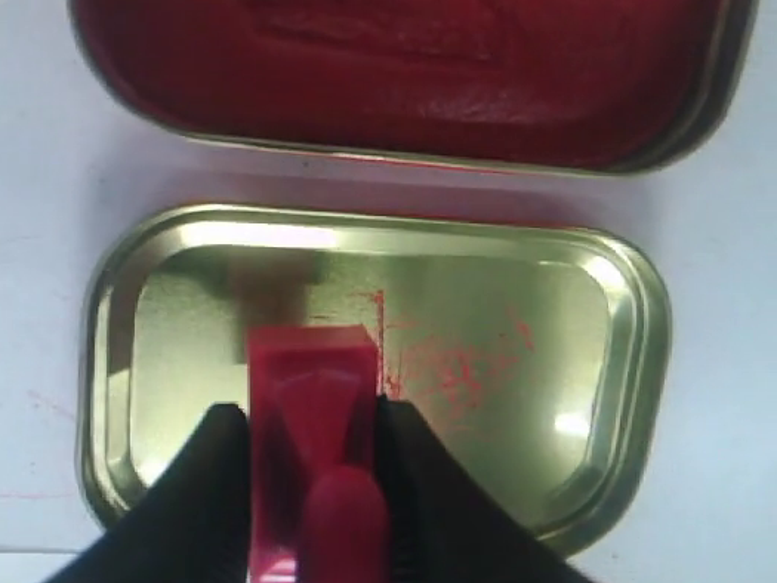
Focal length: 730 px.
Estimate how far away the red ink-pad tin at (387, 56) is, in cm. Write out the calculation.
Real size ≈ 13.7 cm
Opposite edges: (89, 56), (740, 56)
Size in the image = 740 − 89 = 651 px
Distance from the camera = focal length × real size ÷ size in the image = 730 × 13.7 ÷ 651 = 15.4 cm
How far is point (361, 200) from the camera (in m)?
0.169
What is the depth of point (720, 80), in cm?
15.8
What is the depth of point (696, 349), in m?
0.188
